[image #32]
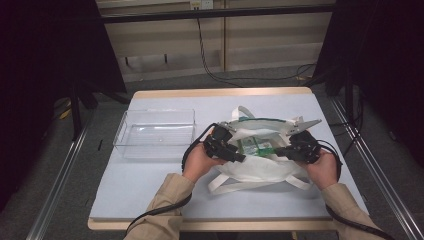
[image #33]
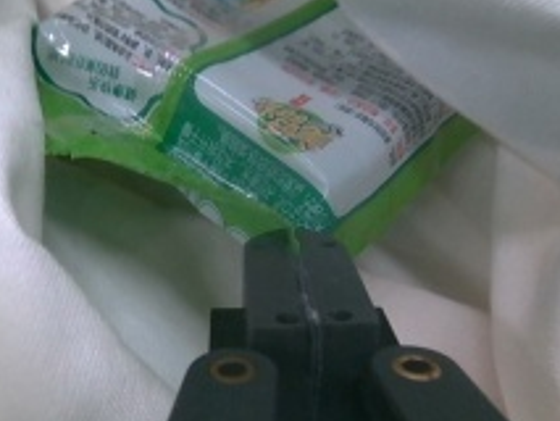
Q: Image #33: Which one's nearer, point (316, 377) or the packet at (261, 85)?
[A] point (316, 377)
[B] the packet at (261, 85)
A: [A] point (316, 377)
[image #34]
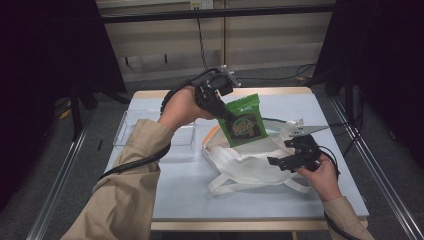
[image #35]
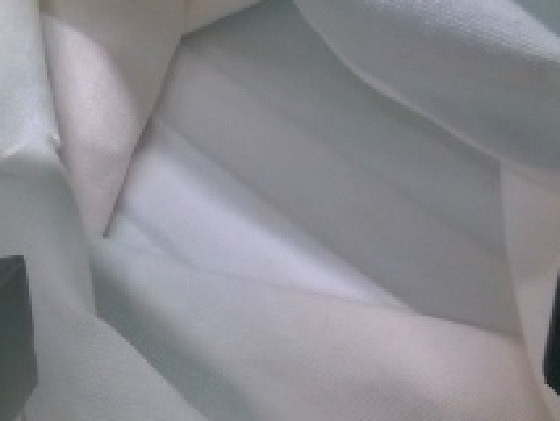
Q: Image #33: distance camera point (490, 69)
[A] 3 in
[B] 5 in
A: [B] 5 in
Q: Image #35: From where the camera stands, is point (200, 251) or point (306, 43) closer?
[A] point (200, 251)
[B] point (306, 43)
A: [A] point (200, 251)
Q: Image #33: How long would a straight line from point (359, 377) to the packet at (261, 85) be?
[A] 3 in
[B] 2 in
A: [A] 3 in
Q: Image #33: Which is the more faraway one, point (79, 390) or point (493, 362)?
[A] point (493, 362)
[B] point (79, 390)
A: [A] point (493, 362)
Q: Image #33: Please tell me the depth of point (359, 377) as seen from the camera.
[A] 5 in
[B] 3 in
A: [B] 3 in
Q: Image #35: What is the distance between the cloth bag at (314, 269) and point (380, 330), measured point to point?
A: 1 in
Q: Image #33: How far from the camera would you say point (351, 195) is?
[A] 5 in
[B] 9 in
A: [A] 5 in
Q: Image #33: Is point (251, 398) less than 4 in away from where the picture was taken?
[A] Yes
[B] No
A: [A] Yes
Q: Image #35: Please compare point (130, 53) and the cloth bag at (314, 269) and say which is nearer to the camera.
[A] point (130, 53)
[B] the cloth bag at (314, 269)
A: [B] the cloth bag at (314, 269)
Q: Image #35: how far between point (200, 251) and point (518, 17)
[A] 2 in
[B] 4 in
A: [B] 4 in
